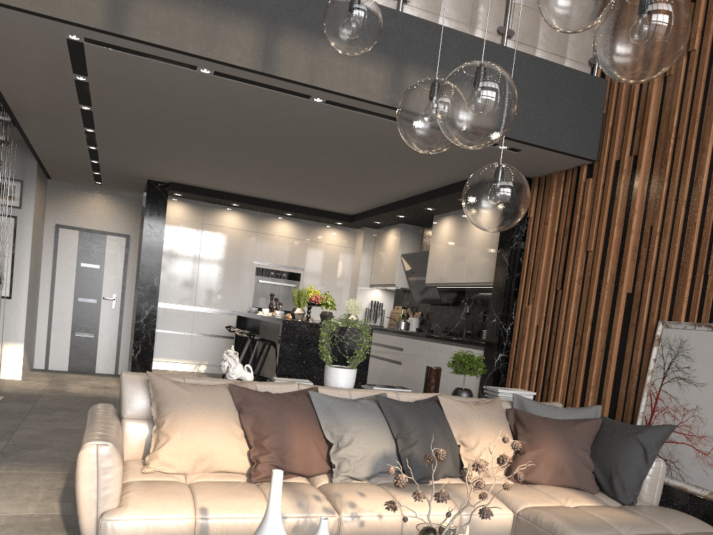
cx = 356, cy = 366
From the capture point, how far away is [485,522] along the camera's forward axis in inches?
122

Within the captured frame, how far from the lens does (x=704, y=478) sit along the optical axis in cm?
352

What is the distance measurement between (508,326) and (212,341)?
4.48 metres

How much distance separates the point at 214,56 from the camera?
11.7ft

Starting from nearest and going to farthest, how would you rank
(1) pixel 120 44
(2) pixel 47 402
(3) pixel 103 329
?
(1) pixel 120 44 < (2) pixel 47 402 < (3) pixel 103 329

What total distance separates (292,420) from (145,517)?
94 cm

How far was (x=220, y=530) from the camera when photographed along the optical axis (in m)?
2.59

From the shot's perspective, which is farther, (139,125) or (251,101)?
(139,125)

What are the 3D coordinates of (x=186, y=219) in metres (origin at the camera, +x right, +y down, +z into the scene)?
(-2.26, -1.97, 8.12)

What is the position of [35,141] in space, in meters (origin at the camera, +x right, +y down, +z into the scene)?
(-3.29, -2.31, 6.25)

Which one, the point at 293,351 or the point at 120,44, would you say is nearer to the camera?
the point at 120,44

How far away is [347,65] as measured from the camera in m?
3.87

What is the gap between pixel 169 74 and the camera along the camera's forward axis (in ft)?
12.8

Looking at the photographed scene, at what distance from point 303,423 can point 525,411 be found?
1606 millimetres

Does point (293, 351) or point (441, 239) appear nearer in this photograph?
point (293, 351)

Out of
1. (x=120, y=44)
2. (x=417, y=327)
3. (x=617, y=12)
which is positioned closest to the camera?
(x=617, y=12)

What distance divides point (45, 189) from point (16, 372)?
2599 mm

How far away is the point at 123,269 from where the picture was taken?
29.1 ft

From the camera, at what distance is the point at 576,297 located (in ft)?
15.6

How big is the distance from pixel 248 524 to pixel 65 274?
23.9 feet

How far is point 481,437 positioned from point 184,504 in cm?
180

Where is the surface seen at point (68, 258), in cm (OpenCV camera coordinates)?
(-407, -152, 861)

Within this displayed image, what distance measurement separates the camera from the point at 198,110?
15.0 ft
